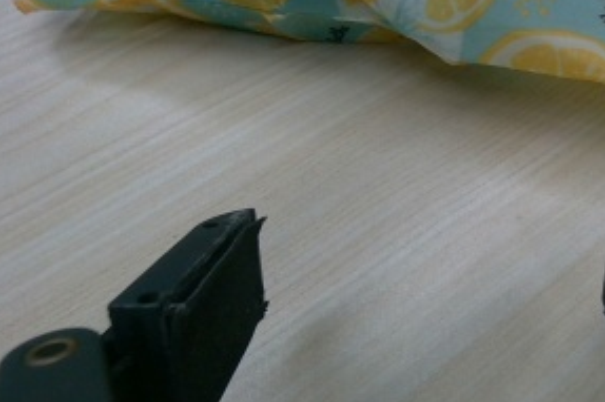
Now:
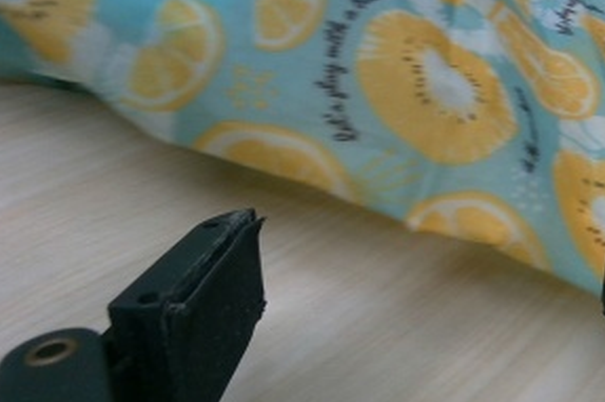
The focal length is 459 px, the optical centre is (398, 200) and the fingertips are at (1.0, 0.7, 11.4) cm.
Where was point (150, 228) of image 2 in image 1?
[430, 144]
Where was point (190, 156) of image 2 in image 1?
[457, 79]
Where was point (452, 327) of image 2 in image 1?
out of view
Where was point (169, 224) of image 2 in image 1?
[446, 140]
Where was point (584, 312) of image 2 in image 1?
out of view
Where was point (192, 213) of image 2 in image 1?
[461, 130]
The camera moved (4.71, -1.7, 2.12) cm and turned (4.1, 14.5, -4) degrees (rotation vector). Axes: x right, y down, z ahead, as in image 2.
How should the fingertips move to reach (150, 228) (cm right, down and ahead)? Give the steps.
In image 1: (430, 144)
Lens distortion: small
Corrected for the turn = (430, 144) rotated by (-4.1, -14.5, 4) degrees = (316, 175)
Shift in x = 316 - 150 = 166 px
Pixels from centre = 316 - 398 = -82 px
Depth = (focal length * move right - pixels from centre * move ahead) / shift = (459 * 4.71 - (-82) * 2.12) / 166 = (2161.89 - (-173.84)) / 166 = 2335.73 / 166 = 14.1 cm
Right of the camera = (x - centre x) * depth / focal length = (150 - 398) * 14.1 / 459 = -7.6 cm
Down from the camera = (y - centre y) * depth / focal length = (228 - 200) * 14.1 / 459 = 0.9 cm
Offset = (right, down, depth) - fingertips = (-7.6, 0.9, 14.1) - (1.0, 0.7, 11.4) = (-8.6, 0.2, 2.7) cm
Between the fingers? no
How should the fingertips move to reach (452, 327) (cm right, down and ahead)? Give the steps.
In image 1: out of view, so can't triangulate
Estimated depth ≈ 13.8 cm
Right of the camera = (x - centre x) * depth / focal length = (452 - 398) * 13.8 / 459 = 1.6 cm
Down from the camera = (y - centre y) * depth / focal length = (327 - 200) * 13.8 / 459 = 3.8 cm
Offset = (right, down, depth) - fingertips = (1.6, 3.8, 13.8) - (1.0, 0.7, 11.4) = (0.6, 3.1, 2.4) cm
Between the fingers? no
